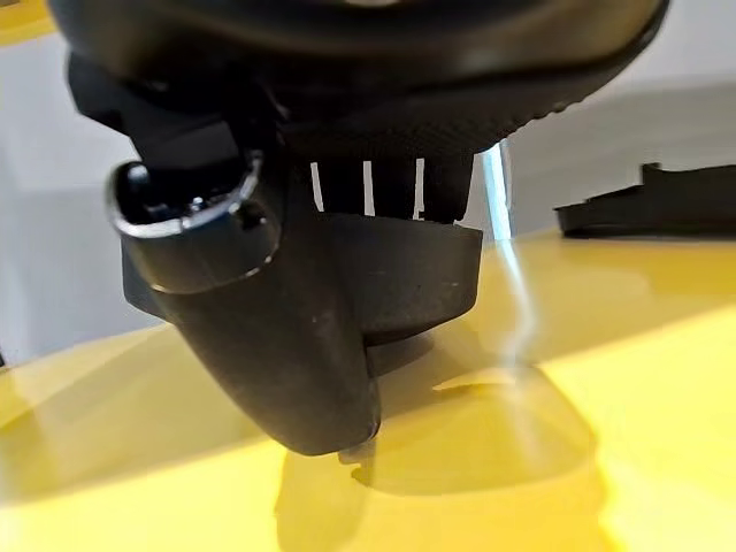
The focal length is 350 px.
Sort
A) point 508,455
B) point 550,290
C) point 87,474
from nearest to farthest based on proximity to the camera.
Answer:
point 508,455, point 87,474, point 550,290

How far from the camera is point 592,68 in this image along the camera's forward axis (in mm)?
47

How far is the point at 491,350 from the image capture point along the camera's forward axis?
0.411 feet

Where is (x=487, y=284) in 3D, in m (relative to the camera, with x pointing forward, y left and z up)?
(0.213, -0.074, 0.002)

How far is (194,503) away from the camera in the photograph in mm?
90

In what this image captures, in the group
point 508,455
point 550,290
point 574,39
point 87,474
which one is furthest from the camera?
point 550,290

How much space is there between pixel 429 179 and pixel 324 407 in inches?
3.37

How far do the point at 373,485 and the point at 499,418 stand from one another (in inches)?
1.44

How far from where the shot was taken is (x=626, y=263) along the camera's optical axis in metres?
0.193

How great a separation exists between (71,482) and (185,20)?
14.5 centimetres

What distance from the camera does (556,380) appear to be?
9.8 centimetres

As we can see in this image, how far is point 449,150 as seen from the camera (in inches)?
3.02

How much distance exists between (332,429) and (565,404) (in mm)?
60

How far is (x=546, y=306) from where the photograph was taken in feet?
0.501

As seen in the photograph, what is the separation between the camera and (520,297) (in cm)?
17.4

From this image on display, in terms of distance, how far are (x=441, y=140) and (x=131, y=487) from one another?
128 millimetres

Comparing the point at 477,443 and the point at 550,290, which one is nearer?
the point at 477,443

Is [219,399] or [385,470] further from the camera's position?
[219,399]

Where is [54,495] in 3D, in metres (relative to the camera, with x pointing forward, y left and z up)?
(0.109, 0.100, -0.067)

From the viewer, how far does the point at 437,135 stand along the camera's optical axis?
65 mm

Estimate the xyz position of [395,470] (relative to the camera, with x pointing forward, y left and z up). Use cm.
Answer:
(8.2, -0.7, -4.3)

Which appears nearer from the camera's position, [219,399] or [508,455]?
[508,455]

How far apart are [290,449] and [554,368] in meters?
0.079
